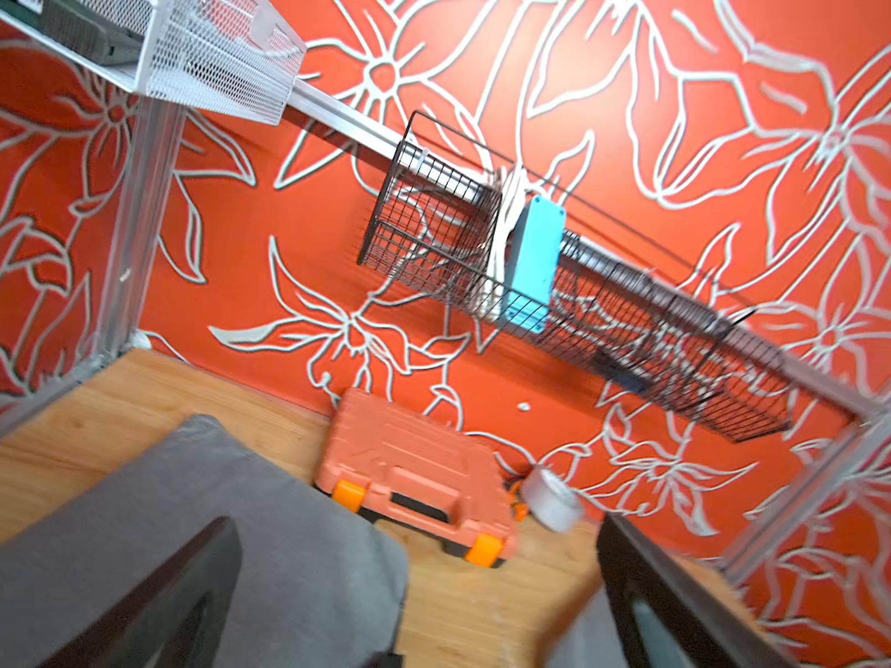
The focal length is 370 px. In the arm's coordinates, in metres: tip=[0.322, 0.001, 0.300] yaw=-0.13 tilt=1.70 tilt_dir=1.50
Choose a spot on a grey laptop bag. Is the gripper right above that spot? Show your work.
Grey laptop bag: pixel (278, 550)
Spot straight below the gripper: below the image
Gap right in the image: about -0.026 m
Gap up in the image: about 0.197 m
Image right, in the arm's axes = (cos(yaw), sin(yaw)) = (cos(-0.13), sin(-0.13)) = (0.992, -0.130)
Image up, in the arm's axes = (-sin(yaw), cos(yaw)) = (0.130, 0.992)
Move = gap right * image right + gap up * image up = -0.026 * (0.992, -0.130) + 0.197 * (0.130, 0.992) = (0.000, 0.199) m
Target = tip + move = (0.322, 0.001) + (0.000, 0.199) = (0.322, 0.200) m
Distance to move = sqrt(0.000^2 + 0.199^2) = 0.199 m
Lined up (within 0.02 m)? 0.199 >= 0.02, so no
